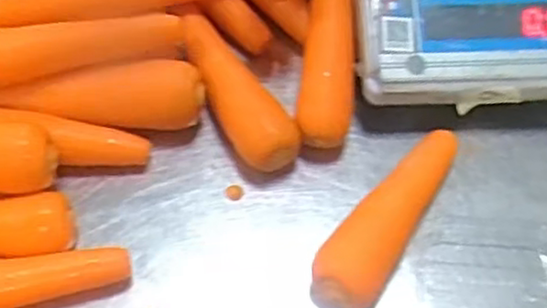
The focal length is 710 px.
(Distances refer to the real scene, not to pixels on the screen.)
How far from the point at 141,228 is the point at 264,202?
0.305ft

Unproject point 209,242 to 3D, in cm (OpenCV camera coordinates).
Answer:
(-4.7, 6.4, 51.8)

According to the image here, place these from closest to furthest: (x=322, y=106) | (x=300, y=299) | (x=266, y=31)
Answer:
(x=300, y=299)
(x=322, y=106)
(x=266, y=31)

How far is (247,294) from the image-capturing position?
1.621 ft

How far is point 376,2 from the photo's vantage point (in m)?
0.56

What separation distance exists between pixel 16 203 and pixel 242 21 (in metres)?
0.24

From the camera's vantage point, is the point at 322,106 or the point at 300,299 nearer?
the point at 300,299

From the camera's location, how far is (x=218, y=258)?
0.51m

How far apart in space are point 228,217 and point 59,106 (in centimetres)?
15.8

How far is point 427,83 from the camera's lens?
549 millimetres

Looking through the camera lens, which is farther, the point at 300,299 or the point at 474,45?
the point at 474,45

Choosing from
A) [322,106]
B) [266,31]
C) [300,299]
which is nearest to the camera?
[300,299]

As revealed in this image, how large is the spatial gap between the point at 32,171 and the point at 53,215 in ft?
0.11

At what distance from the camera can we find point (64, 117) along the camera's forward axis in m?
0.55

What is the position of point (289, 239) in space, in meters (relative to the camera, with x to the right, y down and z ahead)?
(0.012, 0.063, 0.518)

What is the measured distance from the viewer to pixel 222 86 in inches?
21.61

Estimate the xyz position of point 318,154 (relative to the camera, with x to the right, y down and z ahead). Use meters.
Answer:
(0.036, 0.000, 0.564)

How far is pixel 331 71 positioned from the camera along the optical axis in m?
0.55

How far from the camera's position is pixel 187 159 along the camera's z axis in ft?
1.83

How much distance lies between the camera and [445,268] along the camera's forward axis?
20.11 inches

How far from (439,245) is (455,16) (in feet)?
0.60

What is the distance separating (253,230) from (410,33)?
196 millimetres
